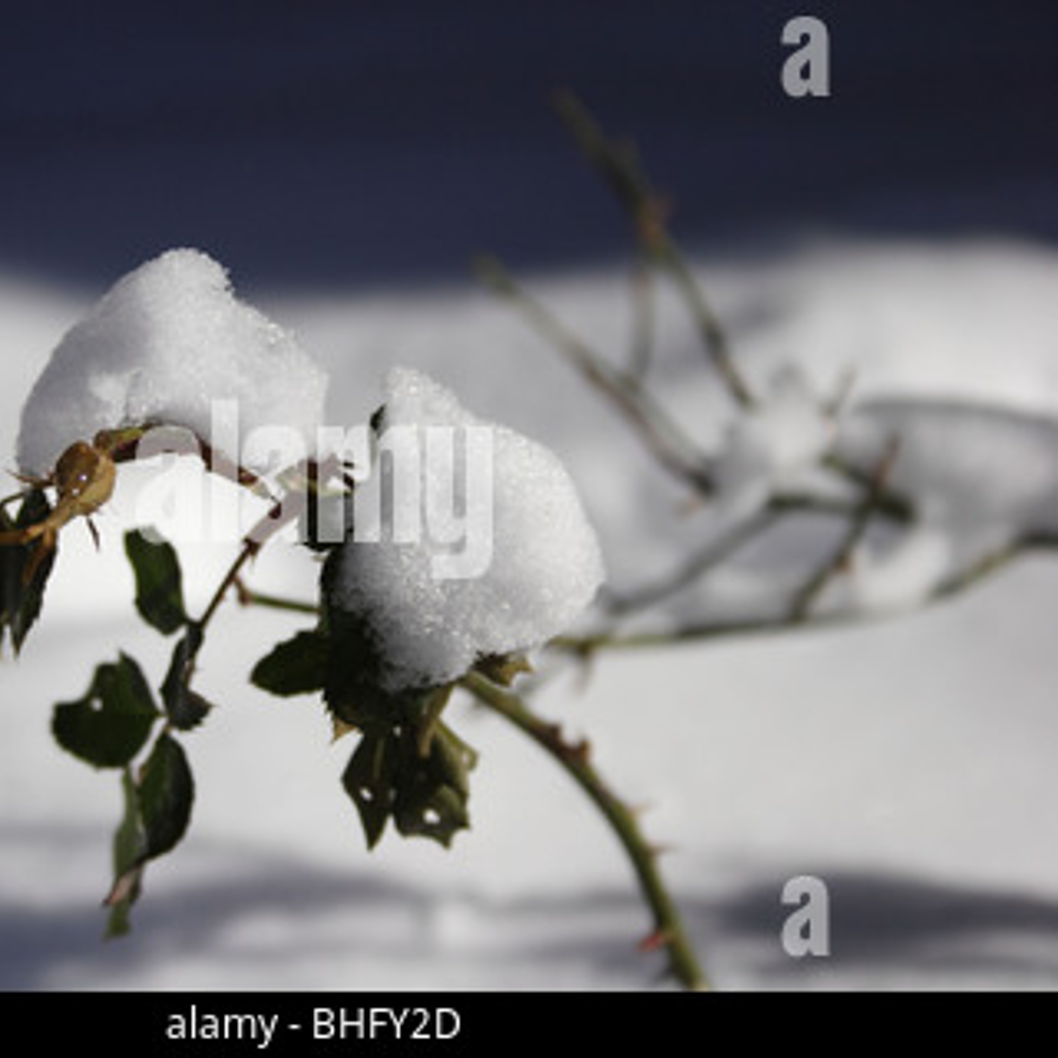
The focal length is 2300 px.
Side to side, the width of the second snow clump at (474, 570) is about five centimetres.
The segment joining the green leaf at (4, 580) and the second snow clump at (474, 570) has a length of nine centimetres.
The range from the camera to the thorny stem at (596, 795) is forty-nine centimetres.
